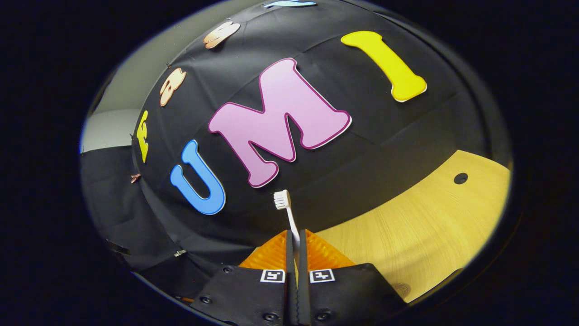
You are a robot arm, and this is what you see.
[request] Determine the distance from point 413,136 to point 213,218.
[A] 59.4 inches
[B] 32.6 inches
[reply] B
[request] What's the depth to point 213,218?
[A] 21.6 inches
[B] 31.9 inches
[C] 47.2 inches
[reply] A
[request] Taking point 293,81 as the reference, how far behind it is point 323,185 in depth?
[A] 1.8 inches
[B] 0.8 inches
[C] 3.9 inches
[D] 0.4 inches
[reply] C
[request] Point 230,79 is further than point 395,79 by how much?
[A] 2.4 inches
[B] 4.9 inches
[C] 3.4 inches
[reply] C
